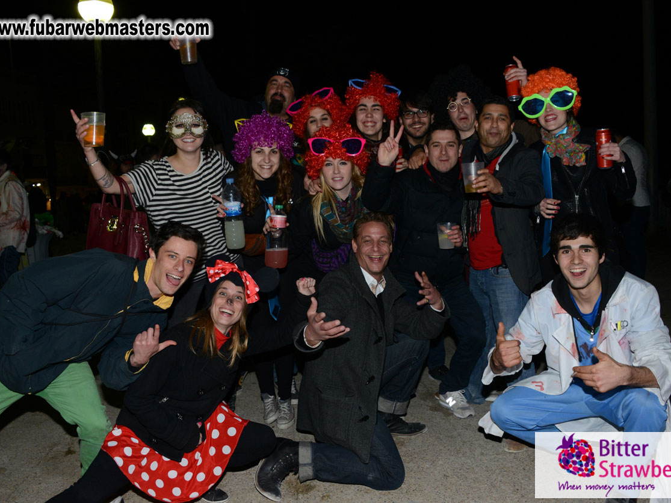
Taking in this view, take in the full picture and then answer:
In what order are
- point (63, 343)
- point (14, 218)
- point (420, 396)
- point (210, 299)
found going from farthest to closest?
point (14, 218) > point (420, 396) > point (210, 299) > point (63, 343)

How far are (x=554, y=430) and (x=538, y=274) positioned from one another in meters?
1.22

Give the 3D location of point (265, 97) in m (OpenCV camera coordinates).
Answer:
(-0.75, -1.65, 5.55)

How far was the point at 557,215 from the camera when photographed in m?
4.09

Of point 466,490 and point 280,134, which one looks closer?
point 466,490

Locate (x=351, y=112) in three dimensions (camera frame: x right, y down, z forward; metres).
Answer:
(0.16, -1.40, 5.23)

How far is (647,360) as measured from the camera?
3.07 metres

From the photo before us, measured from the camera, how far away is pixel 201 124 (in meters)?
4.23

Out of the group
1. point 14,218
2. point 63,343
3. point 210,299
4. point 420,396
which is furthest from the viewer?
point 14,218

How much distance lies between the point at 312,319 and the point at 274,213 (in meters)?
1.38

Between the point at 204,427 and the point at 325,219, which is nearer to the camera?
the point at 204,427

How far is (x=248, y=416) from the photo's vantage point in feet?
15.3

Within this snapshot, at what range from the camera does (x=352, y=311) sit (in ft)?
12.2

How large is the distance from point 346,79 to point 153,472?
19035 mm

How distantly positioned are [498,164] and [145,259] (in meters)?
2.96

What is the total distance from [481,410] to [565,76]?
9.34 ft

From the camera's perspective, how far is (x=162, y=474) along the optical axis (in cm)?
312

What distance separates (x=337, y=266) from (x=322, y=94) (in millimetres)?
1908

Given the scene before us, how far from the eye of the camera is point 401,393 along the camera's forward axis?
4.20 m

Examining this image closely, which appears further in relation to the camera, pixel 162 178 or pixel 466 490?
pixel 162 178

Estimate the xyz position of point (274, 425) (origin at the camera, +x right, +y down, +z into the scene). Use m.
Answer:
(-0.52, 1.50, 4.48)

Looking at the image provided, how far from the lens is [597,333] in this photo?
3385 mm

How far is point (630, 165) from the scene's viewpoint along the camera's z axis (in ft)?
12.9
